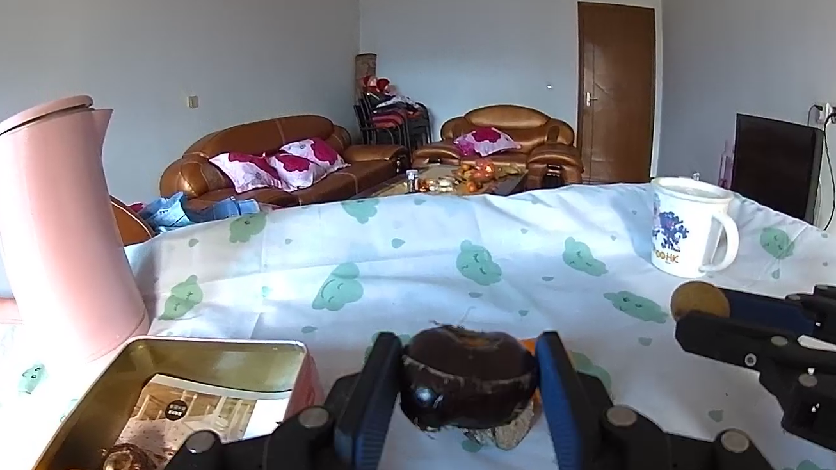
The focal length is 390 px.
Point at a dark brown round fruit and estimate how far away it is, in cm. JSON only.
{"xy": [470, 385], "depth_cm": 9.6}
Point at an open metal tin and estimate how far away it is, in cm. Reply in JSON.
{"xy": [222, 350], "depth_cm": 20.6}
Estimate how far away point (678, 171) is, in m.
3.383
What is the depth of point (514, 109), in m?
3.831
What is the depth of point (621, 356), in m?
0.266
